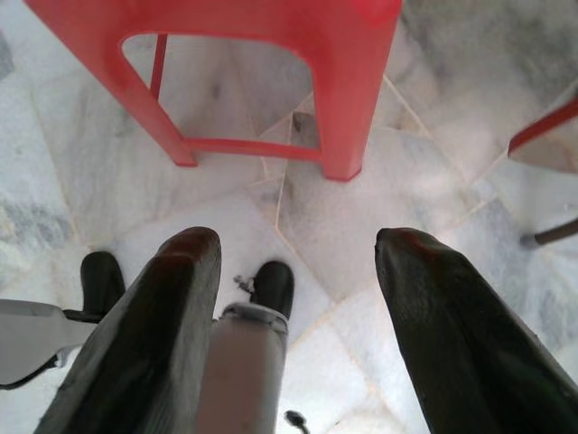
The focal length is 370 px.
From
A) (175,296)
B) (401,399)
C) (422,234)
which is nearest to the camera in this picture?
(175,296)

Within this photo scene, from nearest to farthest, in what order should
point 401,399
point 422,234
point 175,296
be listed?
1. point 175,296
2. point 422,234
3. point 401,399

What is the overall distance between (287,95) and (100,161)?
36.3 cm

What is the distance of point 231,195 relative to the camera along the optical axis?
64.5cm

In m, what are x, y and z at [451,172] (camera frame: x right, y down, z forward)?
(0.283, -0.070, 0.628)

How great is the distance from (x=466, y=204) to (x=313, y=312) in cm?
32.3

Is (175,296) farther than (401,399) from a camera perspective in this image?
No

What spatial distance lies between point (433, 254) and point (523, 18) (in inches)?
30.06

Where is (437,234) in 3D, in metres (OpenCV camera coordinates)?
(0.257, 0.038, 0.622)

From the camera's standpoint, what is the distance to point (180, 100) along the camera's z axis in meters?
0.659

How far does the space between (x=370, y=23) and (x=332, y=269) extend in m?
0.452

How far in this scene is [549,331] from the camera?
23.94 inches

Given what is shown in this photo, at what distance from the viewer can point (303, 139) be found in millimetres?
644

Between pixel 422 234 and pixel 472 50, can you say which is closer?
pixel 422 234

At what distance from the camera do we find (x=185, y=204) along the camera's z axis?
649 millimetres

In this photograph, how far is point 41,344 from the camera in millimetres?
396

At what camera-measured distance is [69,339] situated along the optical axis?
42.0cm

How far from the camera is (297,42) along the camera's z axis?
0.255 metres

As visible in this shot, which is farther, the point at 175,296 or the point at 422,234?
the point at 422,234

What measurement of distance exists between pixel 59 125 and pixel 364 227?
1.941 ft

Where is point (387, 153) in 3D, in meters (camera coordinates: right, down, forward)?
(0.175, -0.104, 0.635)

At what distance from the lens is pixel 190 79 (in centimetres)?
66.0

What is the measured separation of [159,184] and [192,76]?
208 mm
